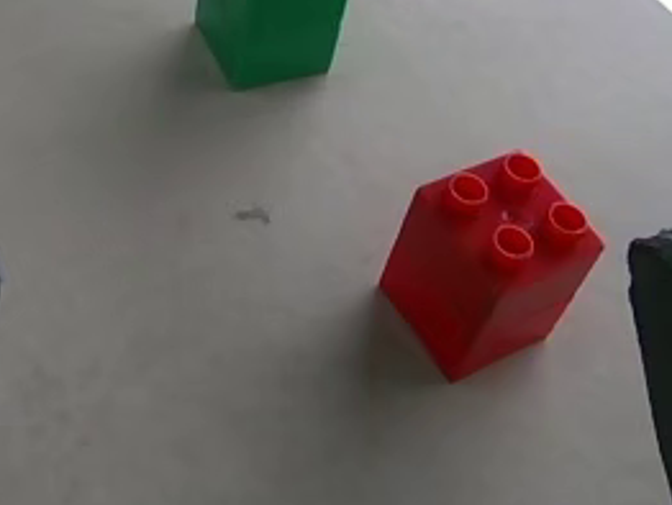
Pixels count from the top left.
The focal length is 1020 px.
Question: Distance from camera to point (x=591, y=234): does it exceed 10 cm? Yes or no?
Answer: Yes

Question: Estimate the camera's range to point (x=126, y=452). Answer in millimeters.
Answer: 209

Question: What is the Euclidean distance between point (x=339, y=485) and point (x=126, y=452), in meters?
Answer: 0.044

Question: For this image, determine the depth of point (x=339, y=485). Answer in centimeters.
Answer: 21.4

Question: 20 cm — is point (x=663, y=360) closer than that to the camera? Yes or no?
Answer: Yes

